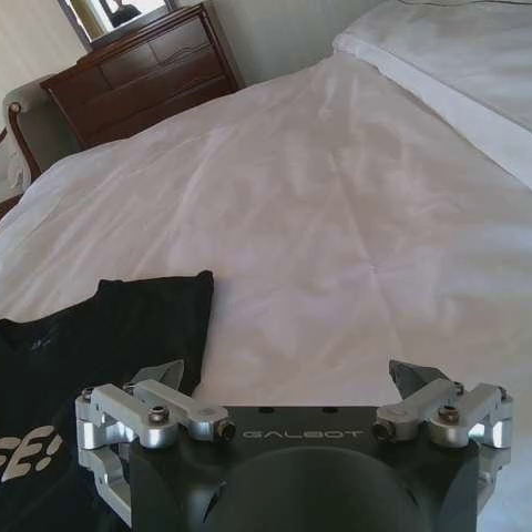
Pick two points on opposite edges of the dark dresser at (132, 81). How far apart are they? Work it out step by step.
Actual size ≈ 112.5 cm
Endpoints: (62, 111), (219, 44)
Size in the image = √((219 − 62)² + (111 − 44)²) = 171 px
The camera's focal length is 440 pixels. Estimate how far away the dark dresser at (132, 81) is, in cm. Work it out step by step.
Distance = focal length × actual size / size in the image = 440 × 112.5 / 171 = 289.5 cm
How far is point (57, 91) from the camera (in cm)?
276.5
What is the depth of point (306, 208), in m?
0.557
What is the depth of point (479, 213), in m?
0.413
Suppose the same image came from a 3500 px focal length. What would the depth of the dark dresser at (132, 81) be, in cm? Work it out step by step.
Distance = focal length × actual size / size in the image = 3500 × 112.5 / 171 = 2302.6 cm
